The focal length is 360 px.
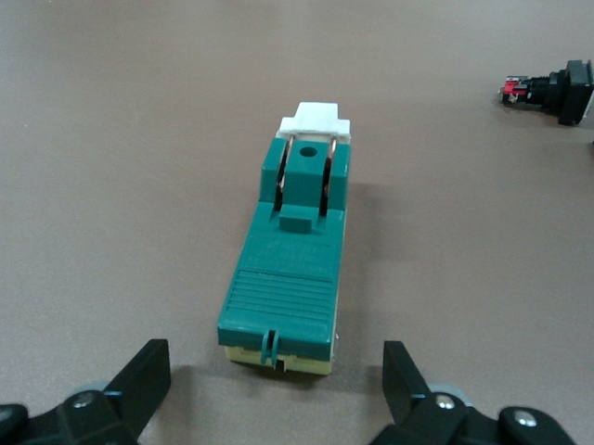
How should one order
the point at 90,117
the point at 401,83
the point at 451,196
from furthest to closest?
the point at 401,83 > the point at 90,117 > the point at 451,196

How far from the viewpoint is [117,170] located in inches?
9.66

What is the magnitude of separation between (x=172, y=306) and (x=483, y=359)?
0.142m

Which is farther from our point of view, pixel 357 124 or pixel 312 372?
pixel 357 124

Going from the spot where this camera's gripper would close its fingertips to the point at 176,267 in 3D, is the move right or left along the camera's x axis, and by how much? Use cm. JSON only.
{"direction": "left", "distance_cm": 5.4}

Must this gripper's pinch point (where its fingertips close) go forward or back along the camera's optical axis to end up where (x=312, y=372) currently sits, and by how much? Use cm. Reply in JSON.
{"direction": "back", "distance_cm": 1.9}

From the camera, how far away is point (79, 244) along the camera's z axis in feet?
0.651

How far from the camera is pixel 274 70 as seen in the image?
1.173ft

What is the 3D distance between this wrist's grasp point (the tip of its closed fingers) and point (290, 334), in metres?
0.041

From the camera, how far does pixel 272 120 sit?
291 mm

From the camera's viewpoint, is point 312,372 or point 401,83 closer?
point 312,372

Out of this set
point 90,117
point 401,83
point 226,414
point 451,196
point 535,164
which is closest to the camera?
point 226,414

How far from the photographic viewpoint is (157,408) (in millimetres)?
138

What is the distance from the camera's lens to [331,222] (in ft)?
0.549

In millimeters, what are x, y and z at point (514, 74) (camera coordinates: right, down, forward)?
(213, -151, 354)

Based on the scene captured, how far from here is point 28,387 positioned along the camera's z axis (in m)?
0.144

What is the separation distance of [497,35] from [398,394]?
0.465 metres

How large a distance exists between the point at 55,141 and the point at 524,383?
0.330m

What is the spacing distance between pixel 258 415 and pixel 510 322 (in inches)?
4.71

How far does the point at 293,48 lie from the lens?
1.309 feet

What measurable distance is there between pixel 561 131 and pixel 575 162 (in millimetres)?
44

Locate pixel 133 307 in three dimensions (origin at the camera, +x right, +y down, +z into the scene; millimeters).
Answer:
(-79, 39, 170)

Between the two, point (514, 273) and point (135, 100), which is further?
point (135, 100)

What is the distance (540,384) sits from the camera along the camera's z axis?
0.145 meters

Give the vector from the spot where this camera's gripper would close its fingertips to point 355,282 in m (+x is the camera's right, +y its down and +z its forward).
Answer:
(0.038, -0.034, 0.016)

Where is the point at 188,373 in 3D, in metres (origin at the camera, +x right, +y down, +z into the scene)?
(-0.046, 0.061, 0.149)

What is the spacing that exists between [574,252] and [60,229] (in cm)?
28.9
